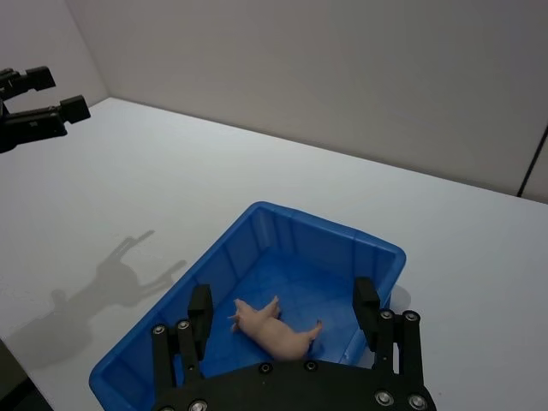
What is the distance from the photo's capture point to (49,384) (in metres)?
0.342

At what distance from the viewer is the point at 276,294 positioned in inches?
15.00

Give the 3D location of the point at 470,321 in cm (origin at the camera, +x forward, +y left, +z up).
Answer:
(32.5, -19.2, -11.2)

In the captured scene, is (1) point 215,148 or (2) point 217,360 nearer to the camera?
(2) point 217,360

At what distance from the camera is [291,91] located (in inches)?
21.79

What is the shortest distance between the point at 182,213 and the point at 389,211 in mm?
301

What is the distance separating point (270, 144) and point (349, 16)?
25.2 centimetres

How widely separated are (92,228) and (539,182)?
625mm

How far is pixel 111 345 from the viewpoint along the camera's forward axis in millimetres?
365

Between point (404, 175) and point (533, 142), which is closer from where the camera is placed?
point (533, 142)

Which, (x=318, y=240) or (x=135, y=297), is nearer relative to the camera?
(x=318, y=240)

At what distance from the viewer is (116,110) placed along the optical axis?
0.835 metres

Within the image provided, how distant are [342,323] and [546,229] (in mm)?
270

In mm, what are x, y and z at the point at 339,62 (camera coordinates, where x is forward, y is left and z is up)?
(473, -94, 203)

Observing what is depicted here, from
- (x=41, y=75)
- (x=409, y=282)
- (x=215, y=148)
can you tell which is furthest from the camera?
(x=215, y=148)

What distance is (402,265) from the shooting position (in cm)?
30.2

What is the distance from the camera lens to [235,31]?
54.2 cm

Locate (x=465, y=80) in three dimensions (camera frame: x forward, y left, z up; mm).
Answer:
(394, -228, 148)

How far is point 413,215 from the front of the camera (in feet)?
1.440

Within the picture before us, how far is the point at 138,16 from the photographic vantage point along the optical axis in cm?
65.4

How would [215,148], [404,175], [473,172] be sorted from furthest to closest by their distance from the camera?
[215,148] > [404,175] > [473,172]

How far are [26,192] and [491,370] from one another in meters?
0.754

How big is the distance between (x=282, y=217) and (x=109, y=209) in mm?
326
